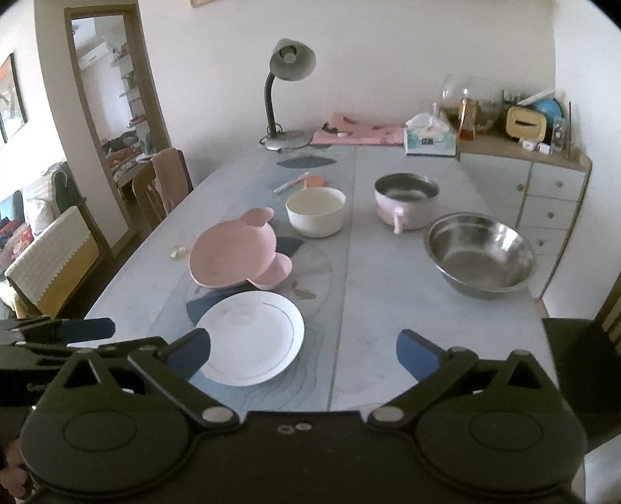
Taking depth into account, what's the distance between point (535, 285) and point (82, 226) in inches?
107.2 in.
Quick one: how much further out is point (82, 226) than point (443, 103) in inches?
27.5 in.
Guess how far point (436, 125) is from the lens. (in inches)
29.7 in.
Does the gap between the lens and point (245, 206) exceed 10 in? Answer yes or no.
Yes.
